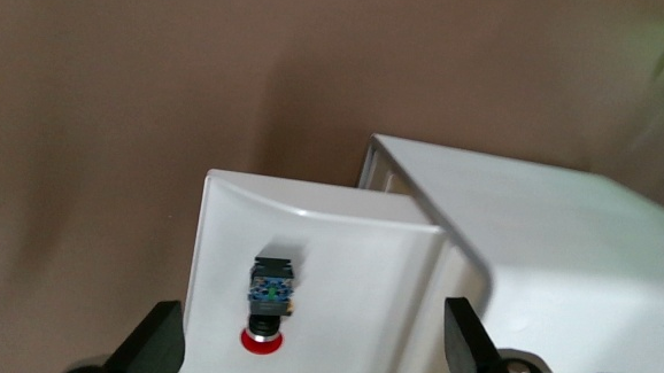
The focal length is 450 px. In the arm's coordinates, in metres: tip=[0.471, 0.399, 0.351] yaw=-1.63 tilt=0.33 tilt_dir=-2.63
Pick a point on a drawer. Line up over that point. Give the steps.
Drawer: pixel (364, 328)
Spot straight below the gripper: (271, 80)
Offset right in the picture ≈ 0.072 m
Offset up in the picture ≈ -0.233 m
Picture right, in the arm's axes = (cos(yaw), sin(yaw)) = (cos(-1.63), sin(-1.63)) = (-0.059, -0.998)
Picture up, in the arm's axes = (-sin(yaw), cos(yaw)) = (0.998, -0.059)
Move = offset right × picture right + offset up × picture up = 0.072 × (-0.059, -0.998) + (-0.233) × (0.998, -0.059) = (-0.237, -0.058) m
New position = tip + move = (0.471, 0.399) + (-0.237, -0.058) = (0.234, 0.341) m
Distance to move = √((-0.237)² + (-0.058)²) = 0.244 m
Lined up already (within 0.02 m)? 0.244 ≥ 0.02, so no
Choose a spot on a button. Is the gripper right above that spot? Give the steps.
Button: pixel (267, 298)
Spot straight below the gripper: (271, 80)
Offset right in the picture ≈ -0.023 m
Offset up in the picture ≈ -0.155 m
Picture right, in the arm's axes = (cos(yaw), sin(yaw)) = (cos(-1.63), sin(-1.63)) = (-0.059, -0.998)
Picture up, in the arm's axes = (-sin(yaw), cos(yaw)) = (0.998, -0.059)
Move = offset right × picture right + offset up × picture up = -0.023 × (-0.059, -0.998) + (-0.155) × (0.998, -0.059) = (-0.153, 0.032) m
New position = tip + move = (0.471, 0.399) + (-0.153, 0.032) = (0.318, 0.431) m
Distance to move = √((-0.153)² + 0.032²) = 0.156 m
Lined up (within 0.02 m)? 0.156 ≥ 0.02, so no
